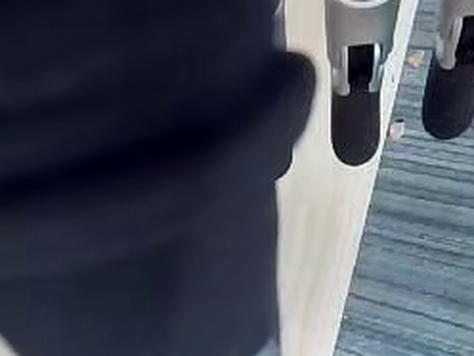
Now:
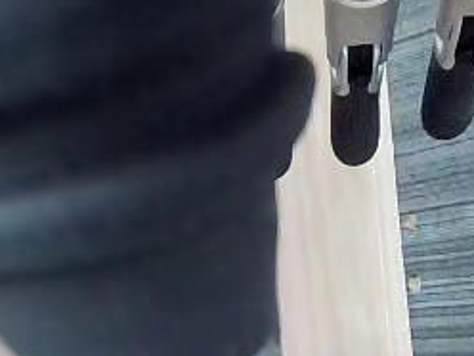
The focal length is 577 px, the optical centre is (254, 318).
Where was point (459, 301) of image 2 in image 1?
[436, 161]
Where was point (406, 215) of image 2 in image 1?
[414, 50]
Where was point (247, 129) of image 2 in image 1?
on the gripper
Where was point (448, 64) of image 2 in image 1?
on the gripper
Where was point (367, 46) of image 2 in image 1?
on the gripper
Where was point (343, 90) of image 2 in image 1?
on the gripper
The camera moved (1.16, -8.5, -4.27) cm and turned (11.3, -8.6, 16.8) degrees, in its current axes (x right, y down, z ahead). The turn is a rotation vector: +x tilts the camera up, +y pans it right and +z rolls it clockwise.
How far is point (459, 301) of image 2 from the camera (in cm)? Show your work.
In image 1: (436, 161)
Lens distortion: small
Corrected for the turn = (436, 161) rotated by (-11.3, 8.6, -16.8) degrees = (487, 213)
Parallax in y = 213 - 301 = -88 px
Pixels from centre = 213 - 318 = -105 px
Depth = (focal length × move down - pixels from centre × move ahead) / parallax = (577 × (-8.5) - (-105) × (-4.27)) / (-88) = (-4904.5 - 448.35) / (-88) = -5352.85 / (-88) = 60.8 cm
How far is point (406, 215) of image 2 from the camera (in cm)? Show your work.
In image 1: (414, 50)
Lens distortion: small
Corrected for the turn = (414, 50) rotated by (-11.3, 8.6, -16.8) degrees = (427, 124)
Parallax in y = 124 - 215 = -91 px
Pixels from centre = 124 - 318 = -194 px
Depth = (focal length × move down - pixels from centre × move ahead) / parallax = (577 × (-8.5) - (-194) × (-4.27)) / (-91) = (-4904.5 - 828.38) / (-91) = -5732.88 / (-91) = 63.0 cm
